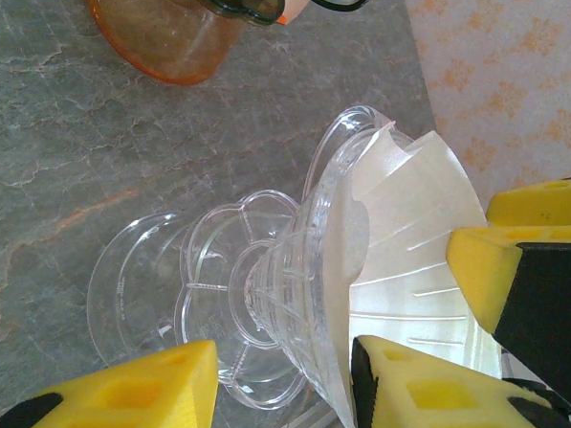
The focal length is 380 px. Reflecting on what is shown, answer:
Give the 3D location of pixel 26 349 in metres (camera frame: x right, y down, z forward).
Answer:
(-0.130, 0.068, 0.185)

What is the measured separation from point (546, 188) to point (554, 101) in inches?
19.45

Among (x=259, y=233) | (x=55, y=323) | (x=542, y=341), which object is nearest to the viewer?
(x=542, y=341)

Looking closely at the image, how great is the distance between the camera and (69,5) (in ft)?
0.770

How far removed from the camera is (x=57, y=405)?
61mm

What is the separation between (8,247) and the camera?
188mm

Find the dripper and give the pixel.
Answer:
[294, 264]

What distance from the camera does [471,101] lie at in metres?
0.643

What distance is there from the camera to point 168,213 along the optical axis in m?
0.255

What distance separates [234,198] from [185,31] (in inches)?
4.99

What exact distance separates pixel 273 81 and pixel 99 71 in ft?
0.537

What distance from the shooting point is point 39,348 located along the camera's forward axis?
18.9cm

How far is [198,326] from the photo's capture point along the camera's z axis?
0.254m

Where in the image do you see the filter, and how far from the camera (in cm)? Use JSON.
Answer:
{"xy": [408, 216], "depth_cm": 15.7}

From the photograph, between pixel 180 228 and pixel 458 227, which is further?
pixel 180 228

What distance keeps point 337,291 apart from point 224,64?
11.02 inches

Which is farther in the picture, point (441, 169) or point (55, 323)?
point (55, 323)

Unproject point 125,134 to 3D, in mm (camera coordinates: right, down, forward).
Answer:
(-105, -52, 244)

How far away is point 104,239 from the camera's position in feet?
0.728
